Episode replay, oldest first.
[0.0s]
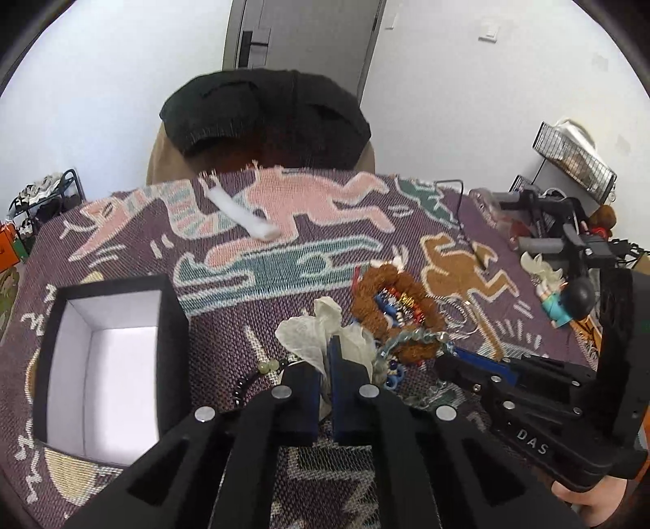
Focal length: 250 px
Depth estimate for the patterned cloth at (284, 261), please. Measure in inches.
Around 9.5 in.
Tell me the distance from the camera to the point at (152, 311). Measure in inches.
Around 5.9 in.
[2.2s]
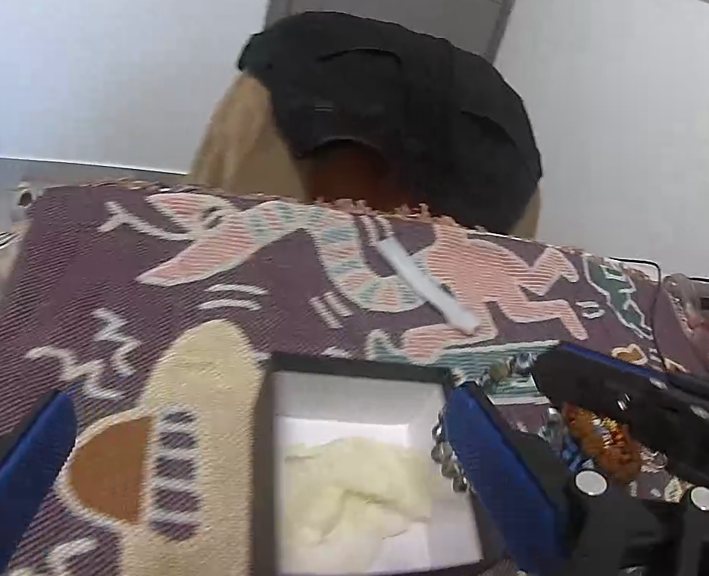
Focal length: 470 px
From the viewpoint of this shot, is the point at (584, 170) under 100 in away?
Yes.
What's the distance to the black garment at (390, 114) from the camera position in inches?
Around 22.5 in.
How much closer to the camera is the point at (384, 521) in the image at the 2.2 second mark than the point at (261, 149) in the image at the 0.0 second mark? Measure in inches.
9.2 in.
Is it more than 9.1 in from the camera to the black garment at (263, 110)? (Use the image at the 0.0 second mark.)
Yes.
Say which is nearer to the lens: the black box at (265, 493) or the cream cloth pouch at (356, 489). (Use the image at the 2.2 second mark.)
The black box.
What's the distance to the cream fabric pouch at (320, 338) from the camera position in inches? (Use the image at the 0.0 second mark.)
Around 4.2 in.
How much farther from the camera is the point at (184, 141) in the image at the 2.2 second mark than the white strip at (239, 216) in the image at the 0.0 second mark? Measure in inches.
51.8 in.
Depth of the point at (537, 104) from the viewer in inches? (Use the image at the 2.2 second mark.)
Around 56.5 in.
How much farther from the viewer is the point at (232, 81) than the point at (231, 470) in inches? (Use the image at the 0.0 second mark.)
Around 12.7 in.
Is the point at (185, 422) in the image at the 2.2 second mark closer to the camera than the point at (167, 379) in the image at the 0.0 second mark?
No.
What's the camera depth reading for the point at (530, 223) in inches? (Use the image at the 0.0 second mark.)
Around 14.9 in.
